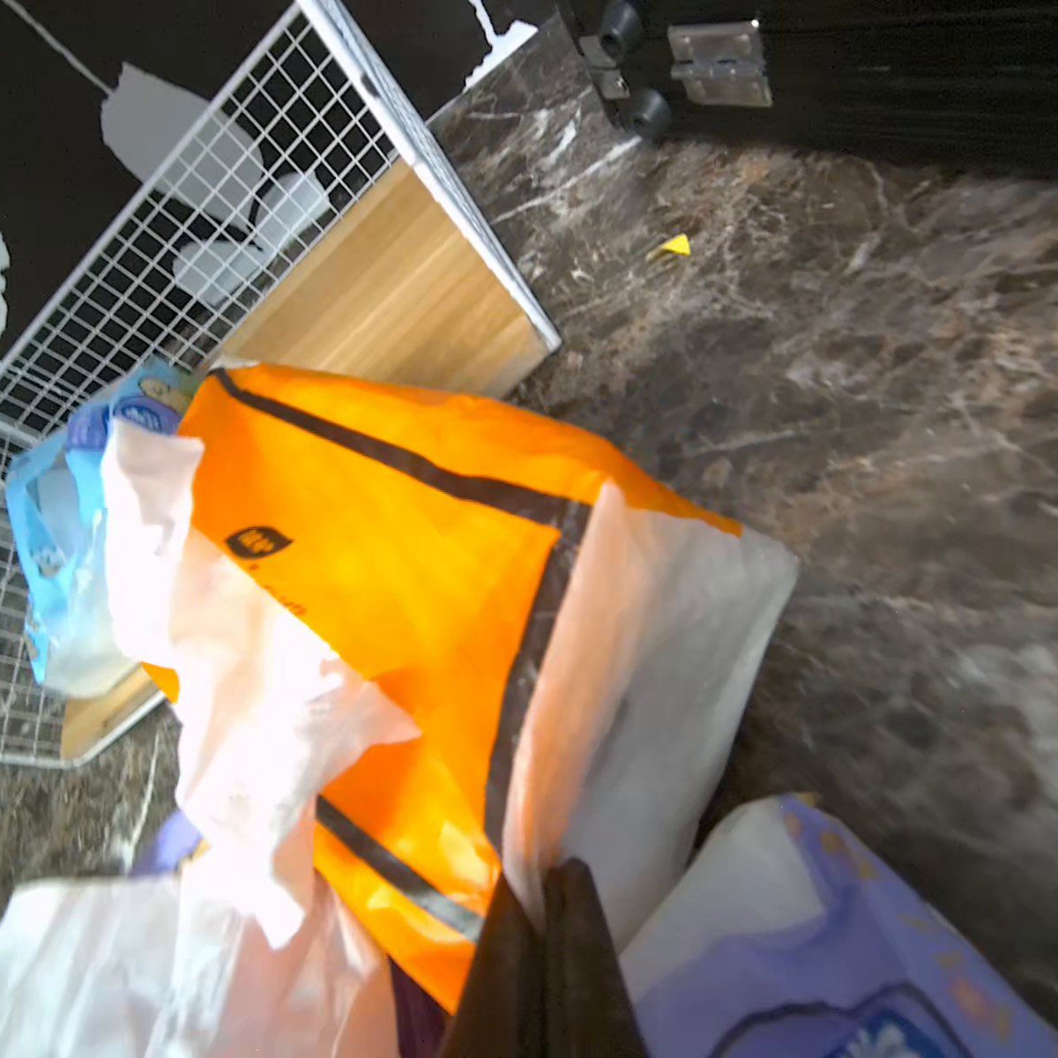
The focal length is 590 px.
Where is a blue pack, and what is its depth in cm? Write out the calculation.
Pixel: (53, 487)
Endpoints: (44, 685), (110, 386)
Apparent size = √((110 - 44)² + (685 - 386)²) = 306 px
Actual size ≈ 14.0 cm
Distance from the camera = focal length · actual size / apparent size = 590 · 14.0 / 306 = 27.0 cm
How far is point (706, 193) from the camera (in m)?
0.21
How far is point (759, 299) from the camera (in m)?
0.19
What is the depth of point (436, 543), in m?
0.10
